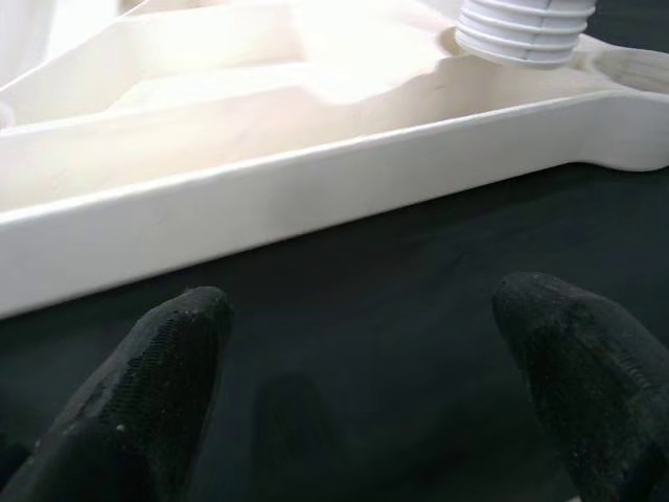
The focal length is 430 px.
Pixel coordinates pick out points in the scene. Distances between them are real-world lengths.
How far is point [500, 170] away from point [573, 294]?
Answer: 14.6 centimeters
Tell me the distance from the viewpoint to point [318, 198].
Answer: 17.2 centimeters
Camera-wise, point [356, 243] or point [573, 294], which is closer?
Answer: point [573, 294]
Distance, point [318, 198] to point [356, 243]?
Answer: 2.7 centimeters
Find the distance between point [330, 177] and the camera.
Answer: 16.6 centimeters
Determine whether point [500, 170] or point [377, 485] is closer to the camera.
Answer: point [377, 485]
